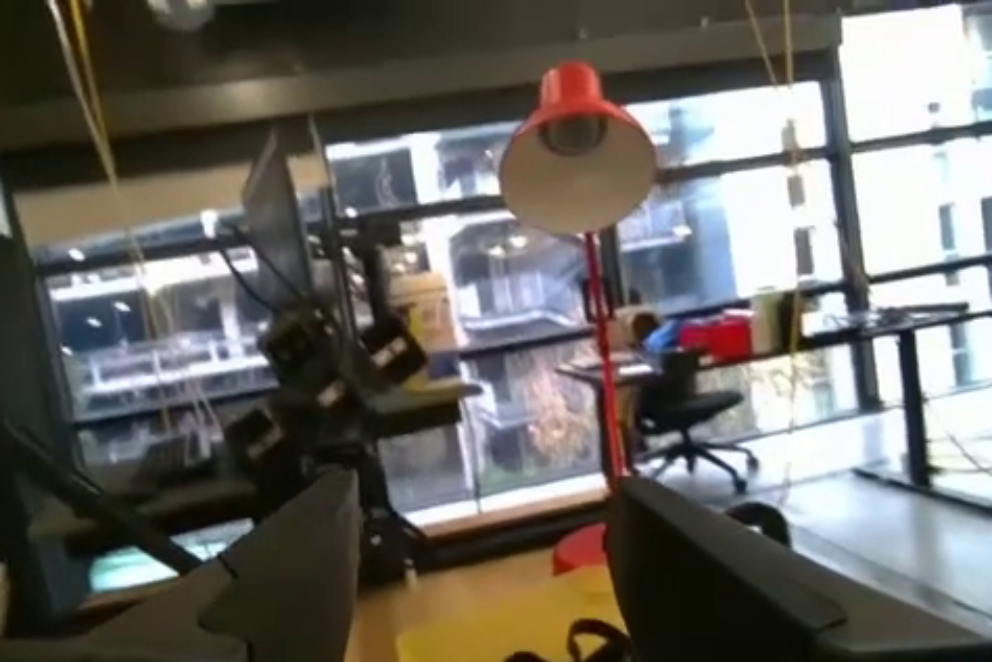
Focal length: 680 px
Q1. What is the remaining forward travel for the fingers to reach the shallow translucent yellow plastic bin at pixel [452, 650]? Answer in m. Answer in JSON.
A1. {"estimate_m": 0.295}

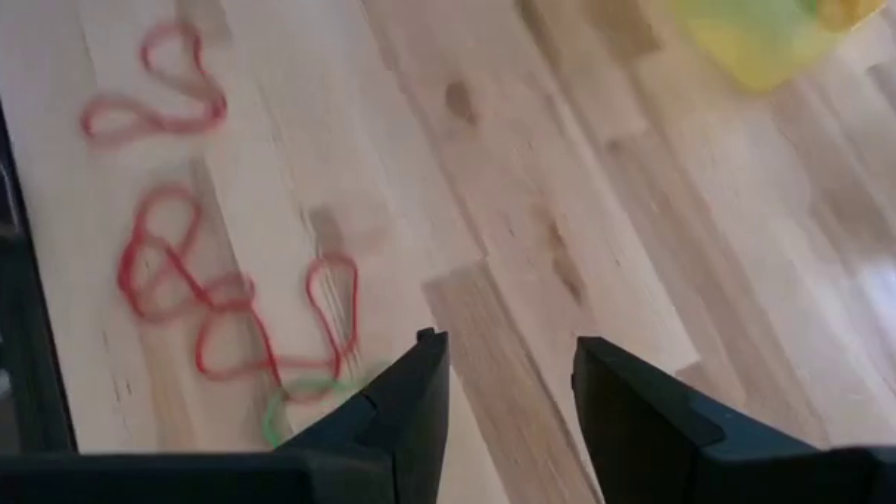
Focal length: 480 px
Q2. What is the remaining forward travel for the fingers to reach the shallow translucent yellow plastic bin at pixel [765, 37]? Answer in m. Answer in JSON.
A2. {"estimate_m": 0.281}

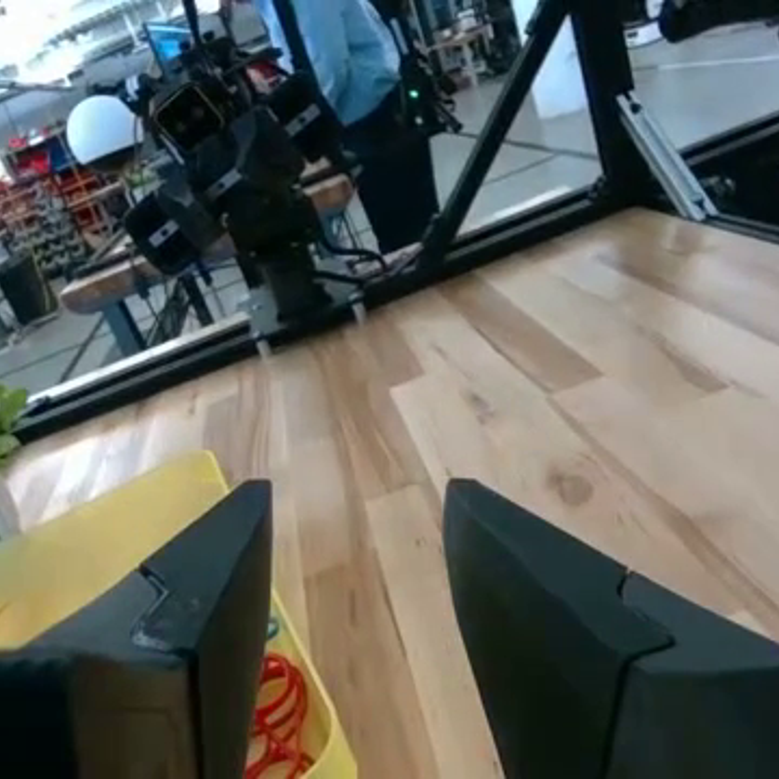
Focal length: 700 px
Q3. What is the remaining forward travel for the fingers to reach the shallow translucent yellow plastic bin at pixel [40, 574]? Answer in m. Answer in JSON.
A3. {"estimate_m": 0.261}

